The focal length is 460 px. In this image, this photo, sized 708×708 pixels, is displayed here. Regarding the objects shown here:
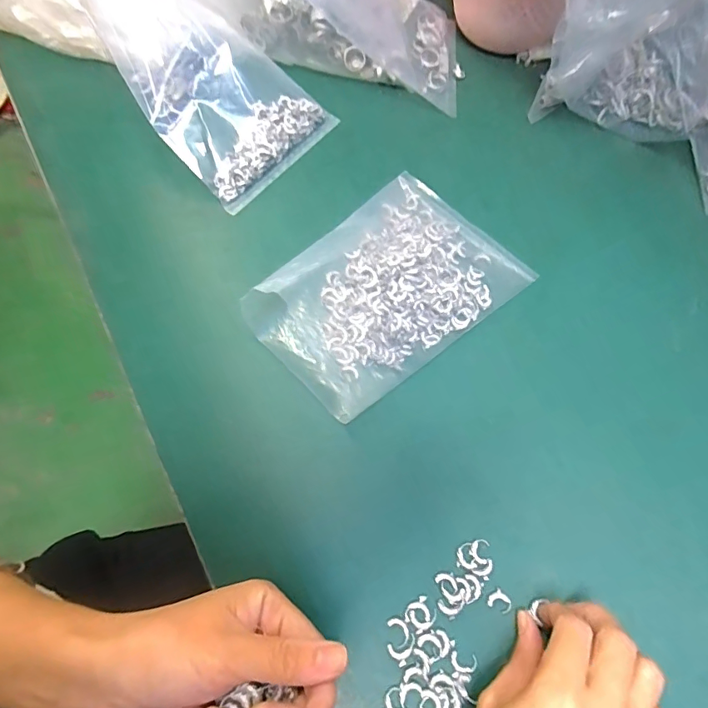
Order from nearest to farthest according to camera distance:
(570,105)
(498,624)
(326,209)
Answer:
(498,624), (326,209), (570,105)

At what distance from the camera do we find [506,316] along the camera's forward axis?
0.357m

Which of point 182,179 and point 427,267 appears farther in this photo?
point 182,179

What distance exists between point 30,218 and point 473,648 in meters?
1.528

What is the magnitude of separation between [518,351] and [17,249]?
141.2 cm

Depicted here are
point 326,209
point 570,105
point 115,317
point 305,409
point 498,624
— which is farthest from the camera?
point 570,105

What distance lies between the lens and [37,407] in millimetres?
1108

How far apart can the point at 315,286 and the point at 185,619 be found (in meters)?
0.235

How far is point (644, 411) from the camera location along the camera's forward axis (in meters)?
0.325

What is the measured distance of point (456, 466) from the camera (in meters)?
0.308

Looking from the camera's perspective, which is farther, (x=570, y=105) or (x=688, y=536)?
(x=570, y=105)

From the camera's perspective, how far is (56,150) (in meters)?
0.430

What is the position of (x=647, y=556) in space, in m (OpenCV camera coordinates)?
(0.182, 0.125, 0.287)

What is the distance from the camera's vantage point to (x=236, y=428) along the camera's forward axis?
321 millimetres

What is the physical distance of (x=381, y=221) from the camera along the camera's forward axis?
1.273 feet

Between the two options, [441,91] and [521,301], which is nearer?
[521,301]

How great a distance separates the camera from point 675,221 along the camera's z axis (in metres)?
0.398

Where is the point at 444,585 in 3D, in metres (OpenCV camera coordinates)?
(0.055, 0.141, 0.281)

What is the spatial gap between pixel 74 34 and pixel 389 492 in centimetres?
51.0

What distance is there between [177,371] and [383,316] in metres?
0.156

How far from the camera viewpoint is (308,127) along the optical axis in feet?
1.411

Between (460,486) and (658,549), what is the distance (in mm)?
126

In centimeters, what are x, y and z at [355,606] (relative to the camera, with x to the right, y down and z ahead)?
(0.1, 15.0, 27.5)
